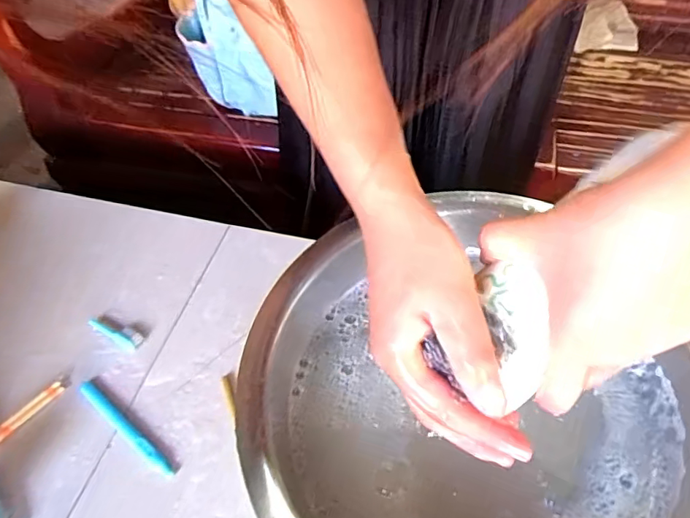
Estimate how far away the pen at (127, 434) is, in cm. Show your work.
Opposite edges: (82, 382), (172, 475)
True size across the line of sight ≈ 10.8 cm
Apparent size = √((172 − 82)² + (475 − 382)²) = 129 px
Focal length ≈ 510 px
Depth = focal length × true size ÷ apparent size = 510 × 10.8 ÷ 129 = 42.7 cm
